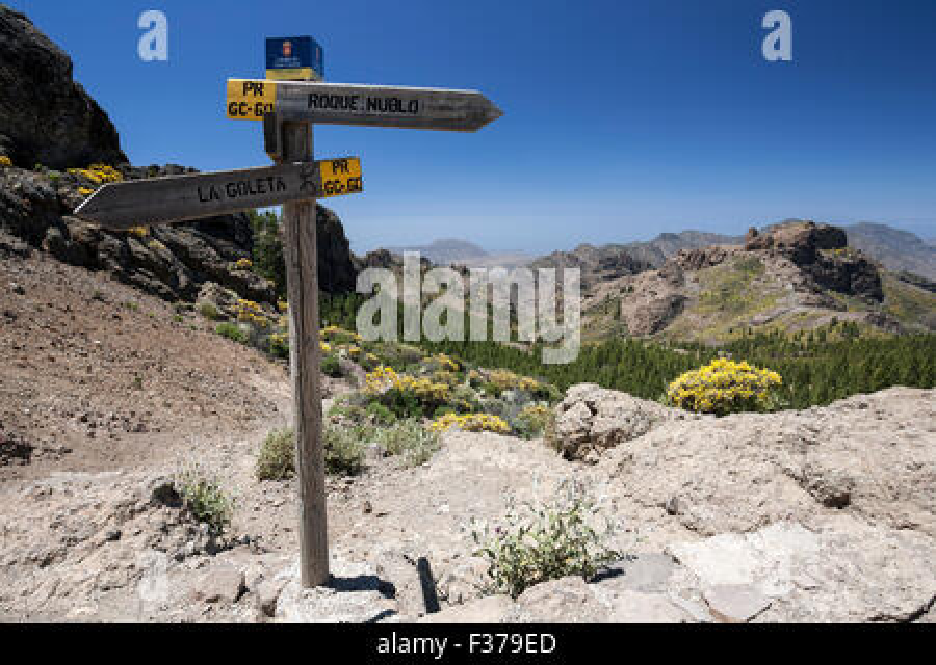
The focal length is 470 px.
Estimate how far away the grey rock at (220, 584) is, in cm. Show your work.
Opposite edges: (194, 588), (246, 588)
Real size ≈ 40.7 cm
Apparent size = 246 - 194 = 52 px
Distance = focal length · real size / apparent size = 470 · 40.7 / 52 = 367.9 cm
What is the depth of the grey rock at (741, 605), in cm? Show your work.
Opposite edges: (705, 600), (771, 601)
Real size ≈ 39.6 cm
Apparent size = √((771 - 705)² + (601 - 600)²) = 66 px
Distance = focal length · real size / apparent size = 470 · 39.6 / 66 = 282.0 cm
